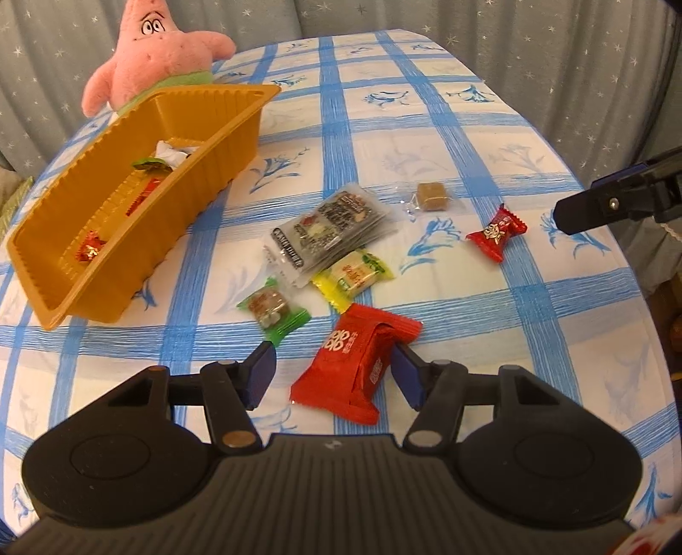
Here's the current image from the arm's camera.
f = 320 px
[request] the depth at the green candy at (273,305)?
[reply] I'd say 182 millimetres.
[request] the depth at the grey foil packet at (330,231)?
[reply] I'd say 201 millimetres.
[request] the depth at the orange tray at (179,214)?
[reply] I'd say 231 millimetres.
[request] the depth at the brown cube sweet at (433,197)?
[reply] I'd say 219 millimetres.
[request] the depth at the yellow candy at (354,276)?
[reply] I'd say 191 millimetres.
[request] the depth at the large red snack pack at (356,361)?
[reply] I'd say 141 millimetres.
